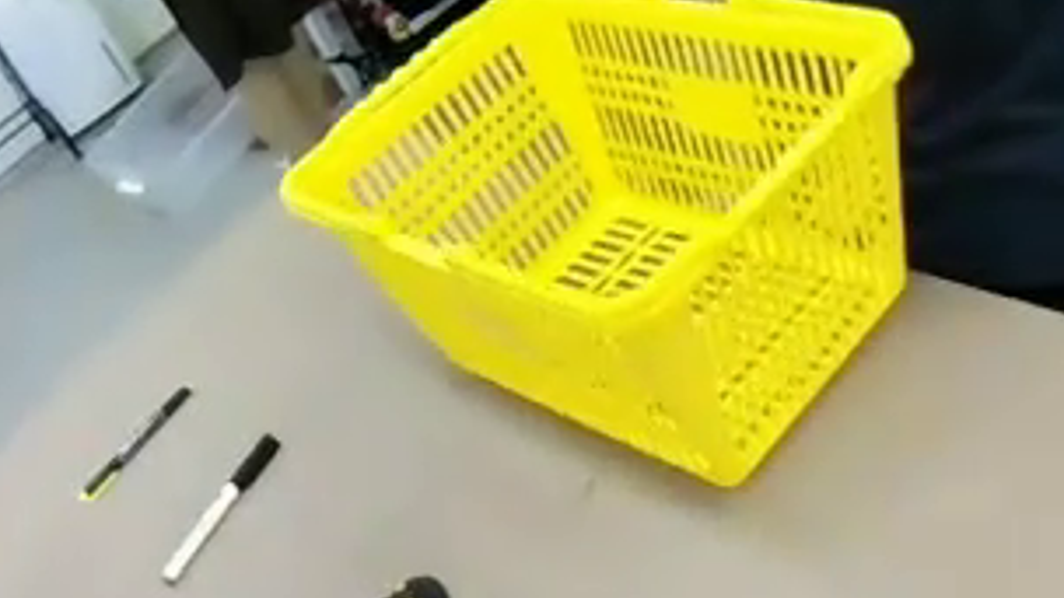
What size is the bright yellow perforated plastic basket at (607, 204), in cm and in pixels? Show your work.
True size ≈ 32.5 cm
Opposite edges: (476, 374), (818, 4)
Apparent size = √((818 - 476)² + (374 - 4)²) = 504 px
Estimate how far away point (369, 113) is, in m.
0.828
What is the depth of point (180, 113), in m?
3.538
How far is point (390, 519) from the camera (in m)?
0.822
